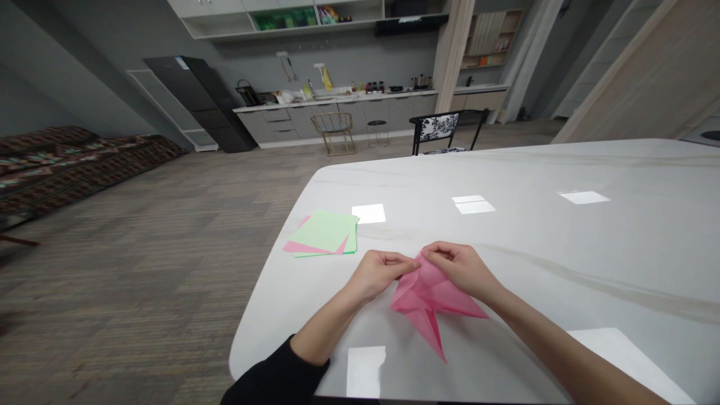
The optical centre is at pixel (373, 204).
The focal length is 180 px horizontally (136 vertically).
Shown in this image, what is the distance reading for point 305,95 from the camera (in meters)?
3.096

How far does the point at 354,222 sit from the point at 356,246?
3.70 inches

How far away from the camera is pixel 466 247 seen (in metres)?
0.271

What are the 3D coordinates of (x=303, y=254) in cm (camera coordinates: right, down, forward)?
(-16.4, 15.5, 41.6)

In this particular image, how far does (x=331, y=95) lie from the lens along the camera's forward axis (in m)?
3.039

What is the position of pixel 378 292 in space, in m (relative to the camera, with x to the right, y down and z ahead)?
(0.006, 0.161, 0.245)

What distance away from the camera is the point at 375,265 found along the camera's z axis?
27.0cm

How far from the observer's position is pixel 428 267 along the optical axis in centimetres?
29.0

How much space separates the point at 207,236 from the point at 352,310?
1.906m

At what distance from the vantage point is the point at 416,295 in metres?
0.289

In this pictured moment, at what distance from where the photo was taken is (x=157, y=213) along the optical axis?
189.1 cm

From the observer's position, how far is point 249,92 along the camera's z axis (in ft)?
9.584

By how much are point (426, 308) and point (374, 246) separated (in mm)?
175

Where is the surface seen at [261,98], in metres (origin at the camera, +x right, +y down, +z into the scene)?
(-1.932, -2.443, 3.078)

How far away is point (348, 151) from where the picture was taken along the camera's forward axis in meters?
2.920
